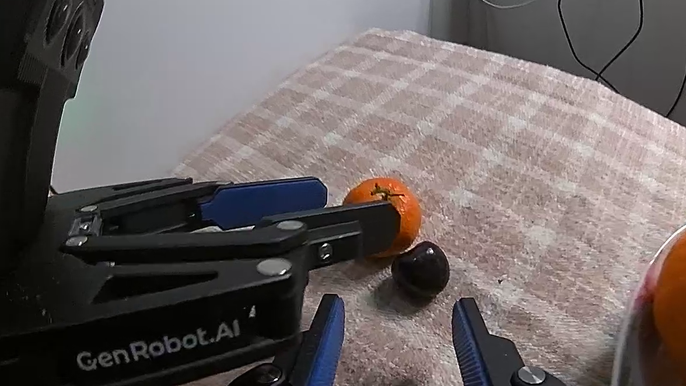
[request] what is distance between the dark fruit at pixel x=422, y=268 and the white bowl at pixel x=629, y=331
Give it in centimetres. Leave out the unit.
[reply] 8.7
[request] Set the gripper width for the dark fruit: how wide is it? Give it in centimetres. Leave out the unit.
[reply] 2.5
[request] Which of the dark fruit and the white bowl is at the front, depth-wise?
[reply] white bowl
